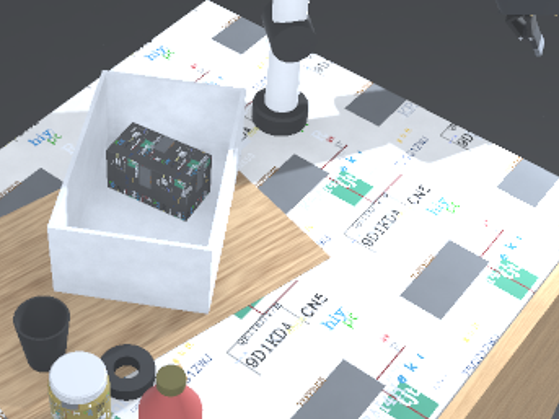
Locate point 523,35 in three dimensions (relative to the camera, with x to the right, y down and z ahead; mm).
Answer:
(355, -255, 1661)

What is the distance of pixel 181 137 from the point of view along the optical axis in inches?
62.80

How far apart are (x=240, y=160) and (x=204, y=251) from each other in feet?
1.012

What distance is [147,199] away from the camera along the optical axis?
1.512m

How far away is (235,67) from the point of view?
1.744m

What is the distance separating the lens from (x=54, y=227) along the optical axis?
1322 millimetres

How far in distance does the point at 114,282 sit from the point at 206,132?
0.302m

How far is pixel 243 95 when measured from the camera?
1.514 metres

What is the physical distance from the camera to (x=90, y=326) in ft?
4.507

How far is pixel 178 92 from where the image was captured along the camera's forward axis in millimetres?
1534

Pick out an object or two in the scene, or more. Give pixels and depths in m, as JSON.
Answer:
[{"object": "box", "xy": [158, 172], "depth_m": 1.465}, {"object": "cup", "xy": [39, 325], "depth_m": 1.328}, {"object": "jar", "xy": [79, 396], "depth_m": 1.192}]

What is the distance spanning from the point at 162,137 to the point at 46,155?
18.7 centimetres

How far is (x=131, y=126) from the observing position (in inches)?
59.88

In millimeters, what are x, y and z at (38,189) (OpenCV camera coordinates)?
(-334, -27, 1529)

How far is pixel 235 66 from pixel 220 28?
0.318 ft
